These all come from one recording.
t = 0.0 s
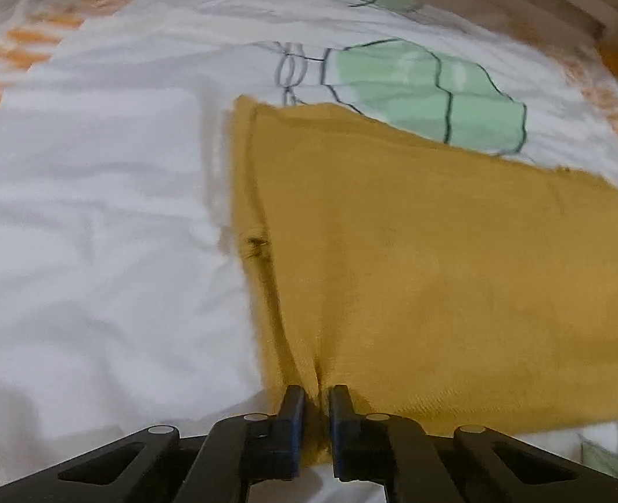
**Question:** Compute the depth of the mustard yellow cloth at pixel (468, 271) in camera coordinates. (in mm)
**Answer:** 205 mm.

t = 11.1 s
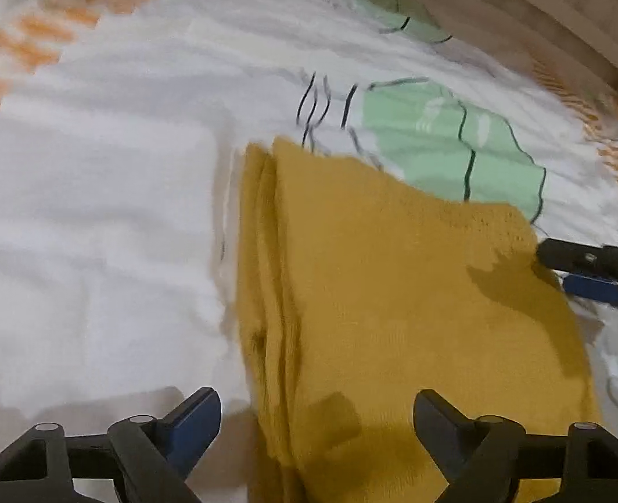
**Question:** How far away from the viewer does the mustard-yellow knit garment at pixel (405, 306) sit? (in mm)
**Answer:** 209 mm.

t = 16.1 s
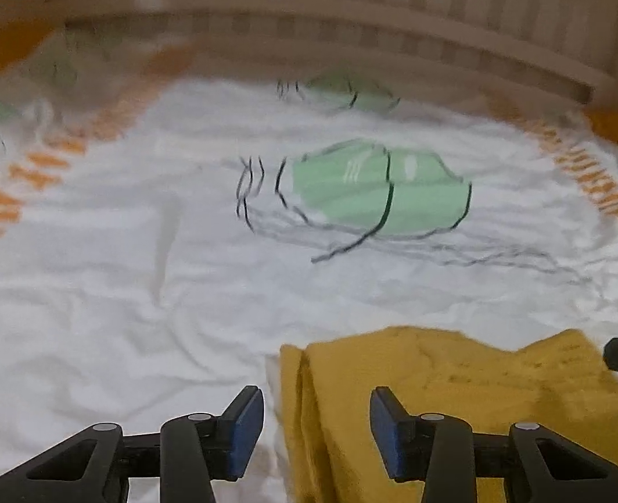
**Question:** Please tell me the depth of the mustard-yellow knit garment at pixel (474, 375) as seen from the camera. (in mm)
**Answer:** 214 mm.

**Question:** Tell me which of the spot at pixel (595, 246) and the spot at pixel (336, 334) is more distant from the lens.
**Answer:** The spot at pixel (595, 246).

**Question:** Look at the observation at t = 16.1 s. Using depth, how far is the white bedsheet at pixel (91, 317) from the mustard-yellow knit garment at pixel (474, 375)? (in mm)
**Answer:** 233 mm.

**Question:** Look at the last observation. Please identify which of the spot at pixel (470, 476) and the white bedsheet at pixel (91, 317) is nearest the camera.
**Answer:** The spot at pixel (470, 476).

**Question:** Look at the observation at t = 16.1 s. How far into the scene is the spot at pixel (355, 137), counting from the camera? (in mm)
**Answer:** 597 mm.

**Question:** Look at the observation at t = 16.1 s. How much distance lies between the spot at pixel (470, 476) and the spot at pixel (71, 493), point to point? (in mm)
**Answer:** 75 mm.

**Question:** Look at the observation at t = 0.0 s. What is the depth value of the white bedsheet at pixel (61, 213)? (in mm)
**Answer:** 180 mm.

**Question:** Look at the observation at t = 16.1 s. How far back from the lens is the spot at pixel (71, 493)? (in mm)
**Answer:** 60 mm.

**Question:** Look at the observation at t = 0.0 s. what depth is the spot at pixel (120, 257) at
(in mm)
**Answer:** 171 mm.

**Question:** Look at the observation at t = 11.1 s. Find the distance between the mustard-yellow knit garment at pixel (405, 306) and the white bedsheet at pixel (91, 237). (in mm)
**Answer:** 154 mm.

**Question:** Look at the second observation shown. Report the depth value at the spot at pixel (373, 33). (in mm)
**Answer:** 559 mm.

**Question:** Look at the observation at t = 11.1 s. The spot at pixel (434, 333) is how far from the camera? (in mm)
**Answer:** 203 mm.

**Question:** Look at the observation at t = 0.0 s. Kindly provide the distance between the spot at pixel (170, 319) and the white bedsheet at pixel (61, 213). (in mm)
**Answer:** 82 mm.

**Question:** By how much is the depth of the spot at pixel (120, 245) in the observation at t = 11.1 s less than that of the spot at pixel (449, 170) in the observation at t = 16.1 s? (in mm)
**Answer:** 347 mm.

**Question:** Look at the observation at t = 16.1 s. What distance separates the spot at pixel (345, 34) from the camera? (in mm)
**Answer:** 1085 mm.

